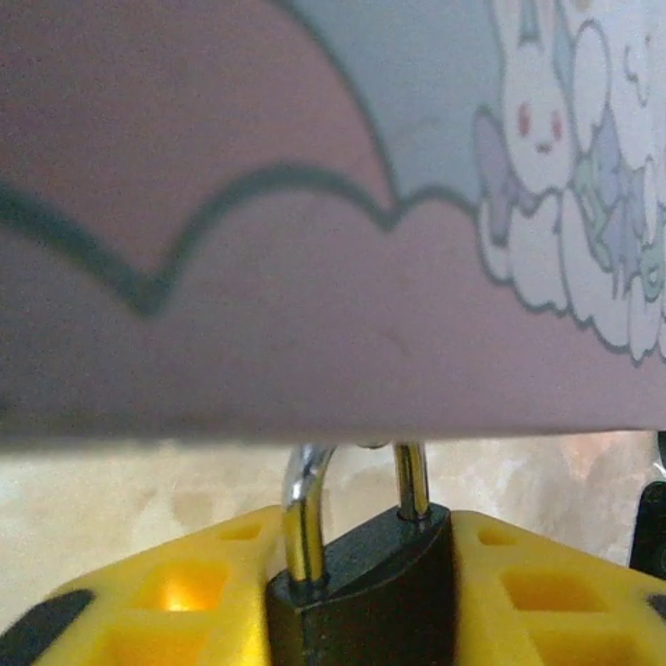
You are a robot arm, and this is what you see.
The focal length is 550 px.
Euclidean distance to the padlock from fingertips: 0.025 m.
